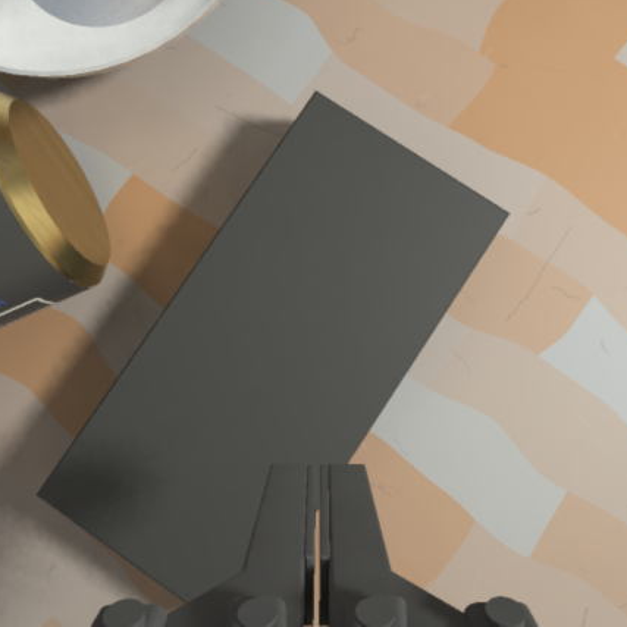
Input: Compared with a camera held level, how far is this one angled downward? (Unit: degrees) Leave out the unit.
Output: 85
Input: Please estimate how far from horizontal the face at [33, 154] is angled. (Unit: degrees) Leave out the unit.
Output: 90
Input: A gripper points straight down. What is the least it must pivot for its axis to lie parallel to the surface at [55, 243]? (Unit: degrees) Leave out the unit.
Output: 27
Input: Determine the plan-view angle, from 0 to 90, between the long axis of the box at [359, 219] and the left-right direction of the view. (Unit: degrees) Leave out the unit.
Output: 56
